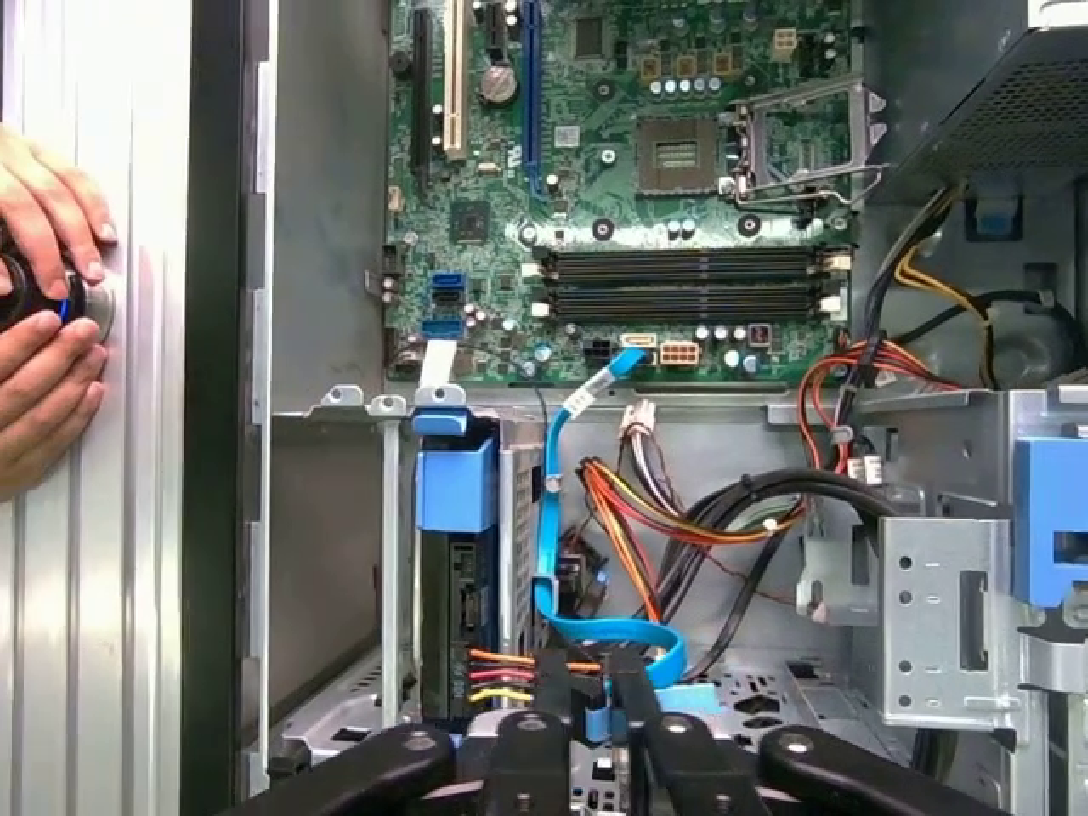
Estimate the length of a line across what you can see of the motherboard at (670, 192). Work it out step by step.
Real size ≈ 24.2 cm
Endpoints: (388, 192), (862, 192)
Apparent size = 862 - 388 = 474 px
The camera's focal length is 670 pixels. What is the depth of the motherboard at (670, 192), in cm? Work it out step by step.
Distance from the camera = focal length × real size / apparent size = 670 × 24.2 / 474 = 34.2 cm
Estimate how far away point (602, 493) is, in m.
0.30
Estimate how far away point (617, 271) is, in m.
0.34
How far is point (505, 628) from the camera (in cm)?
22.6
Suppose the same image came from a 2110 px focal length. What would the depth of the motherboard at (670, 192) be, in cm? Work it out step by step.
Distance from the camera = focal length × real size / apparent size = 2110 × 24.2 / 474 = 107.7 cm
